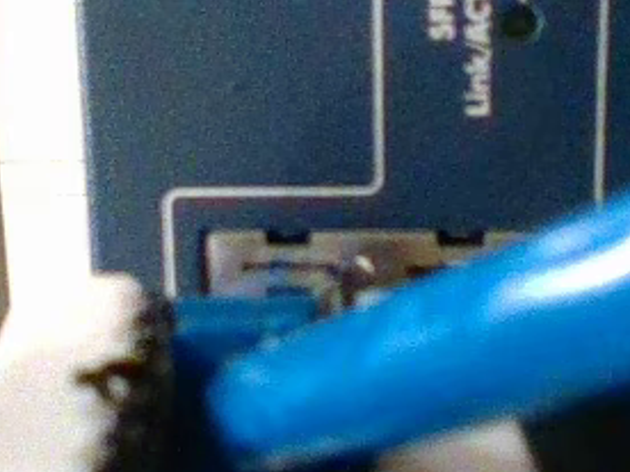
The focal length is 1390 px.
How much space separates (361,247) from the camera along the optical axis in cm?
10.5

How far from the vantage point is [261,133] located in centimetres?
10.5

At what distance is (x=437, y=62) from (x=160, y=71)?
2.1cm

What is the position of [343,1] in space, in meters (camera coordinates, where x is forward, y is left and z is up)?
(0.102, -0.002, 0.017)

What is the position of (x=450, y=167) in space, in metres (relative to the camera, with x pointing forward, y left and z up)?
(0.103, -0.010, 0.005)

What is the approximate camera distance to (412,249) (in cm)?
10.5

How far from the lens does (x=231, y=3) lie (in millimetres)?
103

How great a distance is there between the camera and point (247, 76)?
10.4 centimetres

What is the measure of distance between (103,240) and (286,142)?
0.02 meters

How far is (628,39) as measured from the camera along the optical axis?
9.9cm

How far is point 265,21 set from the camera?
10.3 cm

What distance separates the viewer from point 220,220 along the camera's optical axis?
10.7cm

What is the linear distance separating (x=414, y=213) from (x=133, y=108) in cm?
2.3

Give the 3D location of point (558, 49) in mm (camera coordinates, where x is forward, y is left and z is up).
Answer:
(100, -17, 13)

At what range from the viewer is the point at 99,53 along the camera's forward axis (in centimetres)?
10.5
